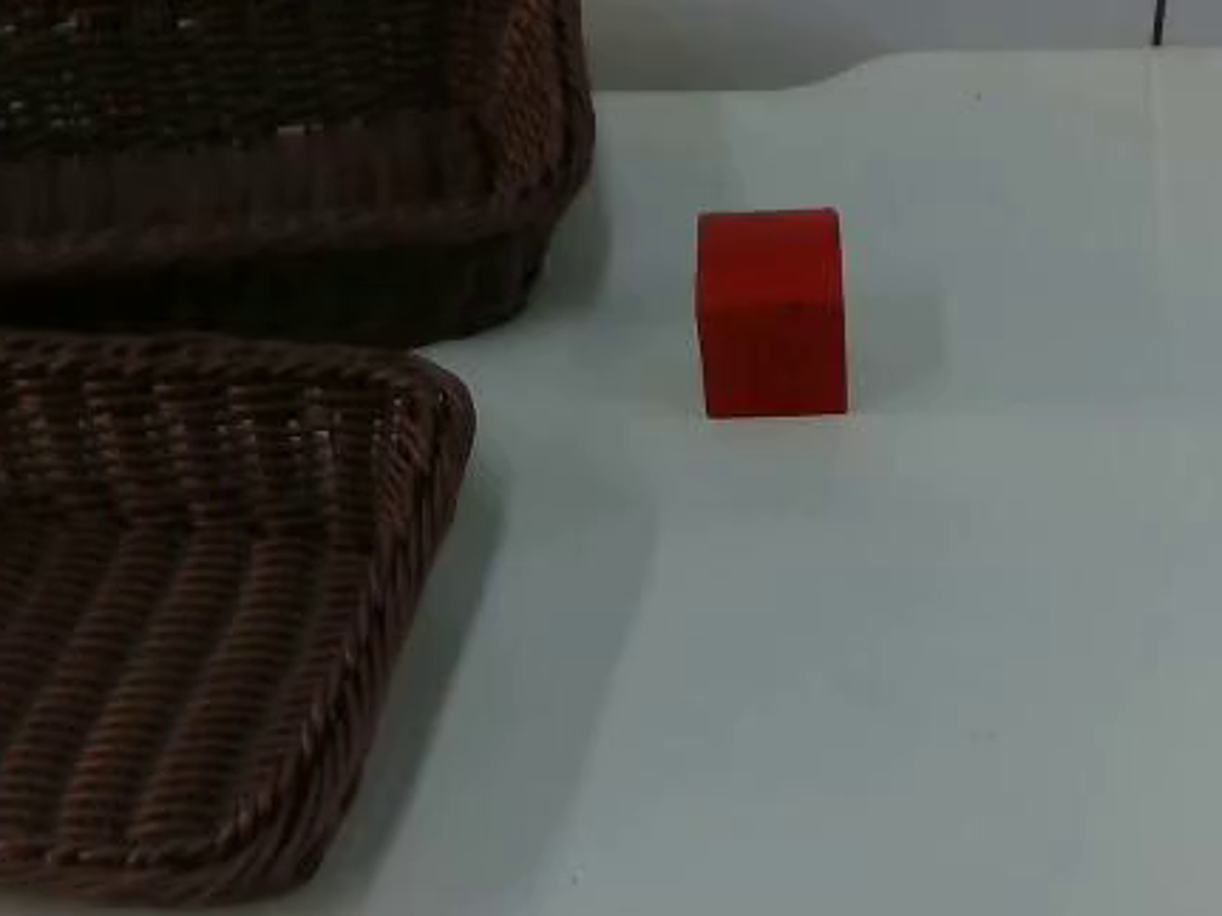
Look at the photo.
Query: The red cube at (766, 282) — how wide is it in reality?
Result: 4.7 cm.
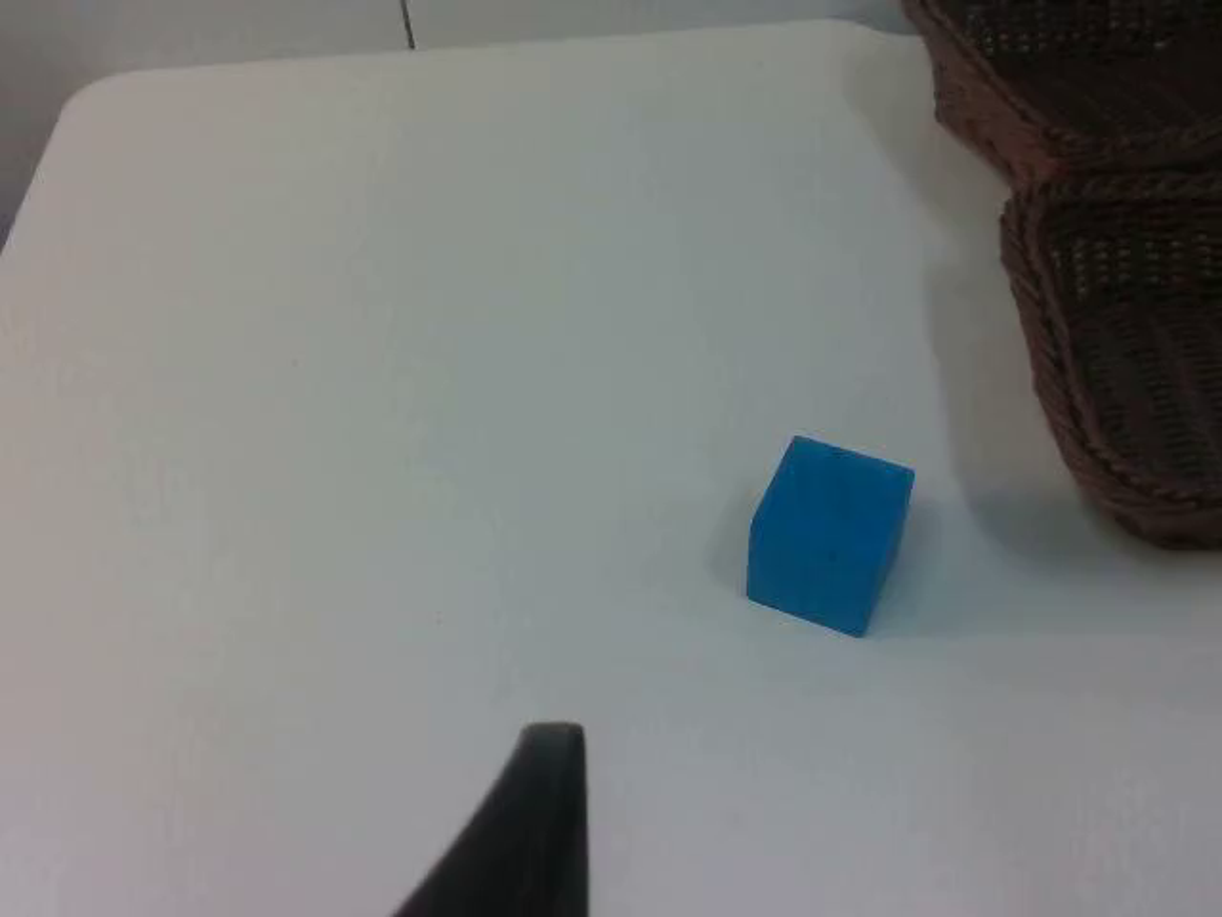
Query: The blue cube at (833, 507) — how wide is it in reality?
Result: 5.3 cm.
